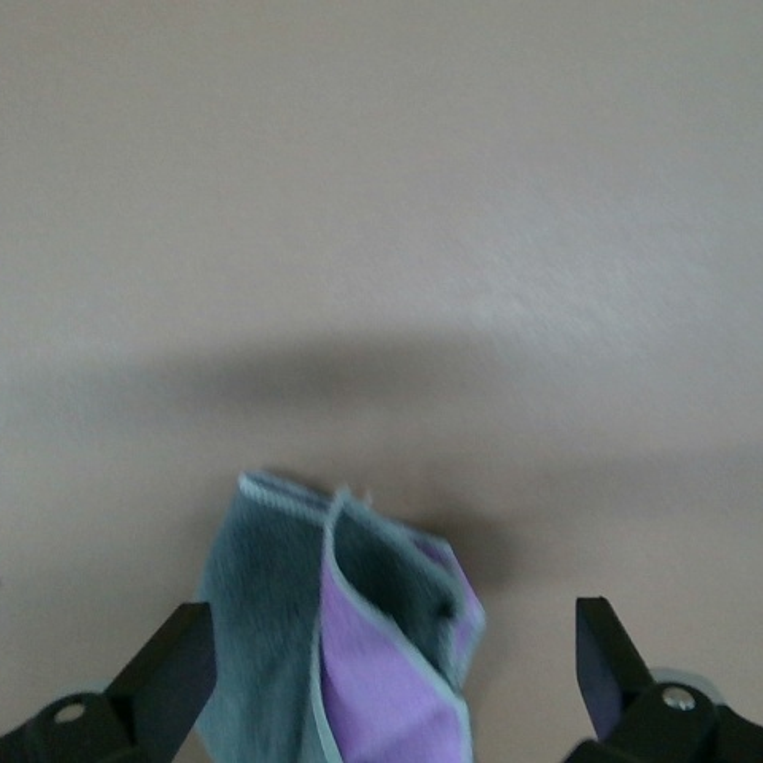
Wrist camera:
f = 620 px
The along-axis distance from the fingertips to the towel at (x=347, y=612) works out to 2.4 in.
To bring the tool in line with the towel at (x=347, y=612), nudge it left.
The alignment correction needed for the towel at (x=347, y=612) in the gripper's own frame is 0.9 in left and 1.3 in down.
